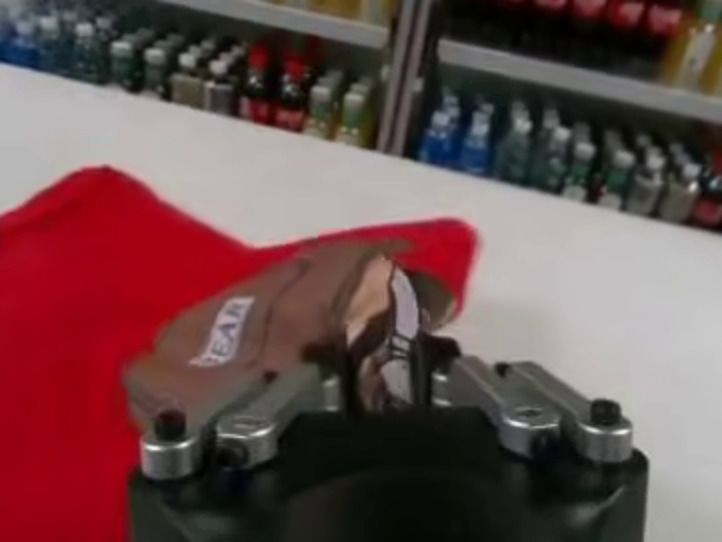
**Is the separation between the spot at pixel (559, 201) and the camera under 100 centimeters? Write 1 for yes and 0 for no.**
1

**what is distance of the spot at pixel (641, 85) to the camera**
The depth is 123.6 centimeters.

**Checking: how far is the spot at pixel (607, 123) from my camera right now?**
I'd estimate 147.7 centimeters.

**Please estimate how far the spot at pixel (641, 85) lies from the spot at pixel (607, 123).**
24.2 centimeters or so.

**How far into the scene is the spot at pixel (113, 509), counting from the camera?**
Close to 23.6 centimeters.

**Find the distance between the spot at pixel (507, 233) and the camera.**
Approximately 45.4 centimeters.

**Roughly how far is the spot at pixel (559, 201) from the spot at pixel (507, 233) in the actual scene?**
Roughly 8.3 centimeters in a straight line.

**How far is the spot at pixel (373, 79) from me, looking through this camera?**
Approximately 148.2 centimeters.

